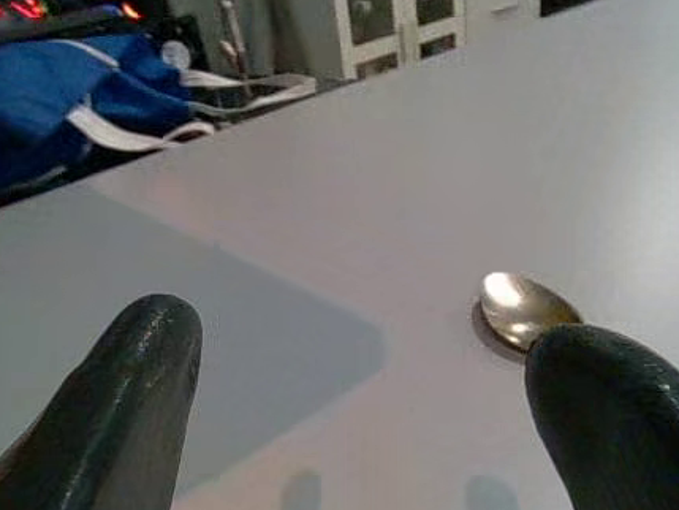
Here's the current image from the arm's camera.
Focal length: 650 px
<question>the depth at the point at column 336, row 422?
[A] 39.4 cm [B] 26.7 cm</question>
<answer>B</answer>
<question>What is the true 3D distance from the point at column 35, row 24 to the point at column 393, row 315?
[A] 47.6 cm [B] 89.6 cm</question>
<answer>B</answer>
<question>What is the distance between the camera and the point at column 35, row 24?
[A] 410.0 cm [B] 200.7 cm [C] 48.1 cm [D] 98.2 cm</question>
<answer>D</answer>
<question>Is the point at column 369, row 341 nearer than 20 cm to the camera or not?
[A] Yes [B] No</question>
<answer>B</answer>
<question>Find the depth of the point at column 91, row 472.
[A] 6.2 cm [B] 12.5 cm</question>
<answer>A</answer>
